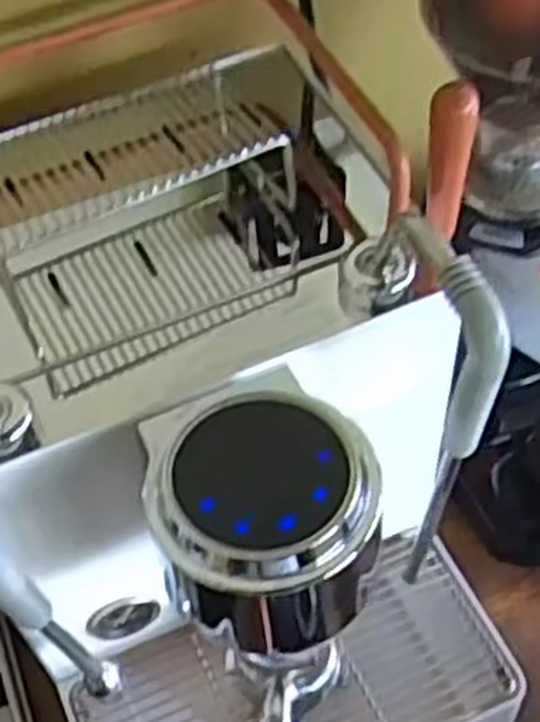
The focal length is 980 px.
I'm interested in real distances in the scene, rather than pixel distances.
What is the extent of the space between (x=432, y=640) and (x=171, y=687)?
184 millimetres

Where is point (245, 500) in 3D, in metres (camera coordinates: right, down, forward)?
(-0.011, 0.063, 0.434)

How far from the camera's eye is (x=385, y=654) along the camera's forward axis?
67.7 cm

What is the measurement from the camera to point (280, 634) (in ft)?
1.62

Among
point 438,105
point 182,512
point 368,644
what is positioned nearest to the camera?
point 182,512

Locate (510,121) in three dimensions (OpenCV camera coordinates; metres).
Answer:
(0.143, -0.140, 0.610)

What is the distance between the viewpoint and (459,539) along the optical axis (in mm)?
753

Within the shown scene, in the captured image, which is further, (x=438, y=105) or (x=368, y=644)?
(x=368, y=644)

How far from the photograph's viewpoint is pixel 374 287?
512 mm

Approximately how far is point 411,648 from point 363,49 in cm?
41.2

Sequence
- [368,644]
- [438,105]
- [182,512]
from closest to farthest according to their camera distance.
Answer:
[182,512], [438,105], [368,644]

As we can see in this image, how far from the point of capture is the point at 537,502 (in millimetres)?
748

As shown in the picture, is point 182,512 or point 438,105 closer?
point 182,512

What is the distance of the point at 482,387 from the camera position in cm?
45.1

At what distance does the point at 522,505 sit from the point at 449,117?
0.35 metres

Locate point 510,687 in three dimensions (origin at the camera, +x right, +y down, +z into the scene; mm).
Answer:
(159, 216, 633)

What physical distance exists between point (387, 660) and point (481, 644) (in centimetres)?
6.8

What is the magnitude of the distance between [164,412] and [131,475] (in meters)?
0.04

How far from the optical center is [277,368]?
19.34 inches

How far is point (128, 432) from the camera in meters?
0.47

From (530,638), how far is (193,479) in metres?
0.39

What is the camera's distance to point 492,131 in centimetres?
62.3
